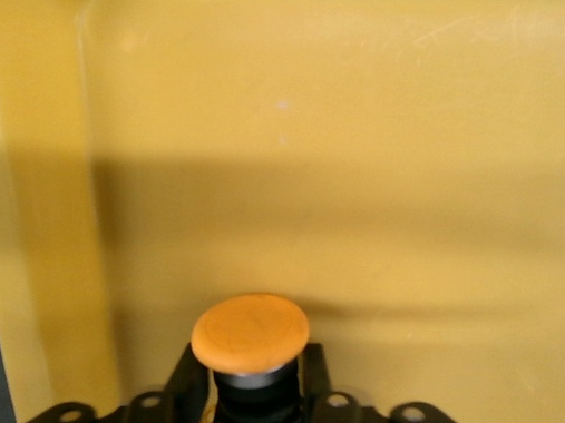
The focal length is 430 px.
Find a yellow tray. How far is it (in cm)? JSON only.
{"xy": [374, 139], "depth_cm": 14.3}
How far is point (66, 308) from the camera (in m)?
0.14
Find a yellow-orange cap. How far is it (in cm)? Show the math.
Position in the image: (251, 334)
Opposite edges: (192, 333), (308, 333)
Size in the image = 308 - 192 = 116 px
Real size ≈ 3.8 cm
Distance = focal length × real size / size in the image = 430 × 3.8 / 116 = 14.1 cm
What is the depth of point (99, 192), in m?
0.15
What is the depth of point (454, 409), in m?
0.17
